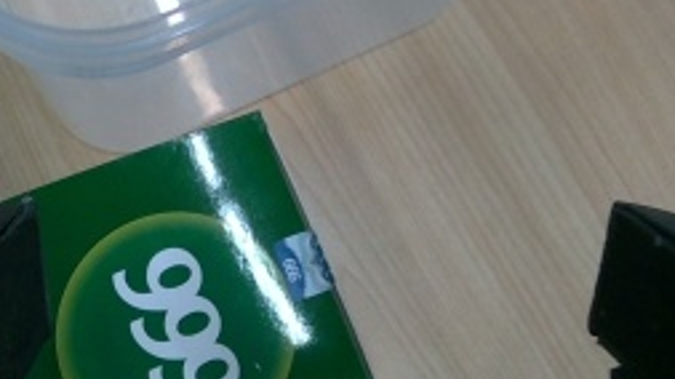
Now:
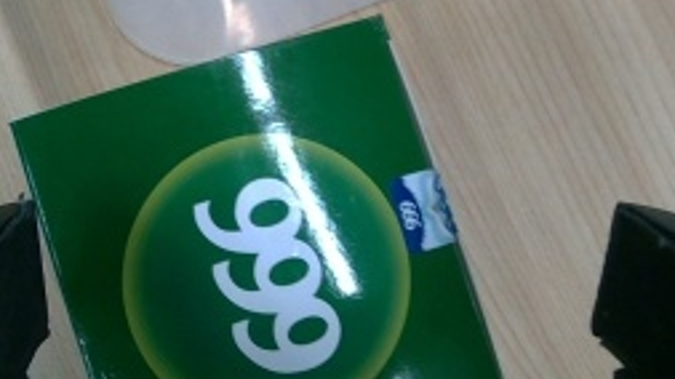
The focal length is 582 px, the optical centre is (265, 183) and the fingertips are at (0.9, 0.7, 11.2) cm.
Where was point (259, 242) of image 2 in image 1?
[167, 300]
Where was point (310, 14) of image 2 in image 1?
[229, 102]
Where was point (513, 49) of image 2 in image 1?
[409, 118]
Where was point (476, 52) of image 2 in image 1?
[377, 123]
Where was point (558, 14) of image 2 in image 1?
[446, 86]
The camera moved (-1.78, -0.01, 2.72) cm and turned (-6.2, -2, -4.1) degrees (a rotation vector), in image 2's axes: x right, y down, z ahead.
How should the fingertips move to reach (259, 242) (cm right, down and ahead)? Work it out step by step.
Same point in image 1: (167, 300)
Lens distortion: small
Without the rotation = (167, 300) rotated by (6.2, 2, 4.1) degrees = (183, 229)
Parallax in x = 183 − 259 = -76 px
Pixels from centre = 183 − 265 = -82 px
Depth = (focal length × move right − pixels from centre × move ahead) / parallax = (582 × (-1.78) − (-82) × 2.72) / (-76) = (-1035.96 − (-223.04)) / (-76) = -812.92 / (-76) = 10.7 cm
Right of the camera = (x − centre x) × depth / focal length = (259 − 265) × 10.7 / 582 = -0.1 cm
Down from the camera = (y − centre y) × depth / focal length = (242 − 183) × 10.7 / 582 = 1.1 cm
From the fingertips = (right, down, depth) − fingertips = (-0.1, 1.1, 10.7) − (0.9, 0.7, 11.2) = (-1.0, 0.4, -0.5) cm
If I closed now, would that point be between the fingertips? yes
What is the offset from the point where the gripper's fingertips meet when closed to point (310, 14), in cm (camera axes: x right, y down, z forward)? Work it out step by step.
Same point in image 1: (229, 102)
Lens distortion: small
Without the rotation = (229, 102) rotated by (6.2, 2, 4.1) degrees = (257, 35)
Parallax in x = 257 − 310 = -53 px
Pixels from centre = 257 − 265 = -8 px
Depth = (focal length × move right − pixels from centre × move ahead) / parallax = (582 × (-1.78) − (-8) × 2.72) / (-53) = (-1035.96 − (-21.76)) / (-53) = -1014.2 / (-53) = 19.1 cm
Right of the camera = (x − centre x) × depth / focal length = (310 − 265) × 19.1 / 582 = 1.5 cm
Down from the camera = (y − centre y) × depth / focal length = (14 − 183) × 19.1 / 582 = -5.5 cm
From the fingertips = (right, down, depth) − fingertips = (1.5, -5.5, 19.1) − (0.9, 0.7, 11.2) = (0.6, -6.2, 7.9) cm
If I closed now, would that point be between the fingertips? no
